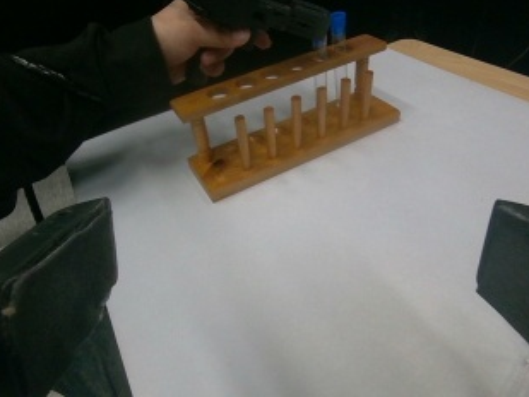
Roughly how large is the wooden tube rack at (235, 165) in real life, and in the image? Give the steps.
Actual size ≈ 19.9 cm
Edge pixels: (198, 149), (370, 82)
Size in the image = √((370 − 198)² + (149 − 82)²) = 185 px
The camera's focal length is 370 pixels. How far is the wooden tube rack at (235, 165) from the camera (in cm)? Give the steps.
Distance from the camera = focal length × actual size ÷ size in the image = 370 × 19.9 ÷ 185 = 39.8 cm
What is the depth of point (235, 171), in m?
0.376
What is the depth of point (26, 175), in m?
0.342
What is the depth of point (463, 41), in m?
1.403
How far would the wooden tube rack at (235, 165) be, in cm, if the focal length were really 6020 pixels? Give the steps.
Distance from the camera = focal length × actual size ÷ size in the image = 6020 × 19.9 ÷ 185 = 647.6 cm
